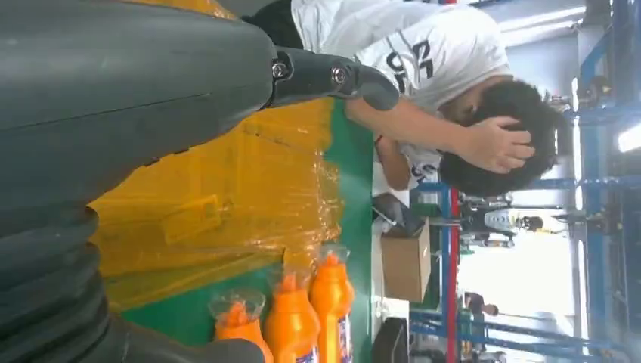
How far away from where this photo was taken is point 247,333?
36.2 centimetres

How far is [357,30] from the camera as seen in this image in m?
0.787

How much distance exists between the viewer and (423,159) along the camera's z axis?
1.058 m

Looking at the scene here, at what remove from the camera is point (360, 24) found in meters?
0.785

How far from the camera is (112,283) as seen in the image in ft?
0.886

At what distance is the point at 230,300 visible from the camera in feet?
1.237
